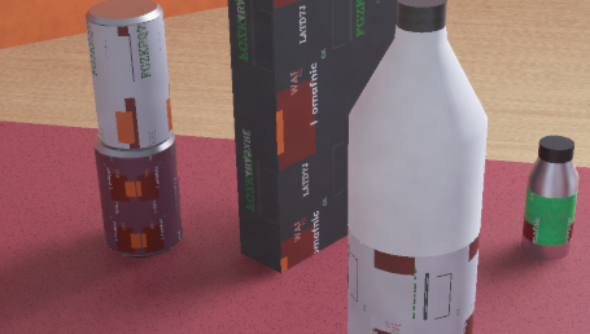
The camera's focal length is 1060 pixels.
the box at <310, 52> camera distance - 88.6 cm
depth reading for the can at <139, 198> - 94.6 cm
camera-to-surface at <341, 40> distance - 91.2 cm
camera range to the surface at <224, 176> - 112.2 cm
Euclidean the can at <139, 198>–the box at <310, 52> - 20.6 cm
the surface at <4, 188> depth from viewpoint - 110.9 cm
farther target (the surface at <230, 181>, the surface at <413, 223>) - the surface at <230, 181>
